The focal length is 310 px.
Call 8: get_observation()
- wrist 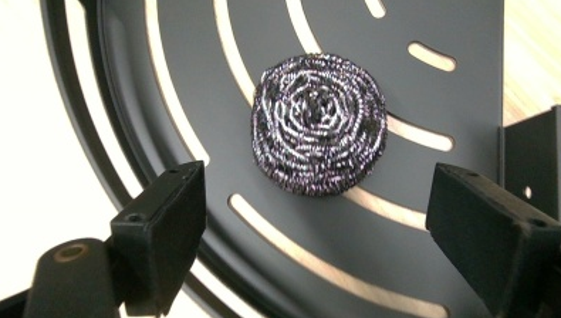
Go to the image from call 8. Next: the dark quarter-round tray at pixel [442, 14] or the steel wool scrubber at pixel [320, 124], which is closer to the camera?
steel wool scrubber
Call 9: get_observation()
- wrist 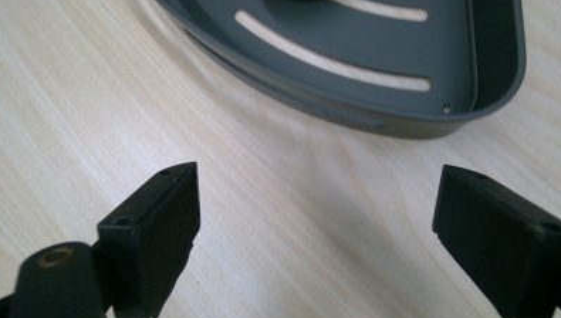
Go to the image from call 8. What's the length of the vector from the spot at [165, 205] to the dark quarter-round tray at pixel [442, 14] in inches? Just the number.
6.4
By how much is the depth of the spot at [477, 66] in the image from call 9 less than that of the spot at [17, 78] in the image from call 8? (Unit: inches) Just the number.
1.0
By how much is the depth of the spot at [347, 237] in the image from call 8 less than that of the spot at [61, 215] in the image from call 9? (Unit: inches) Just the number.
1.1
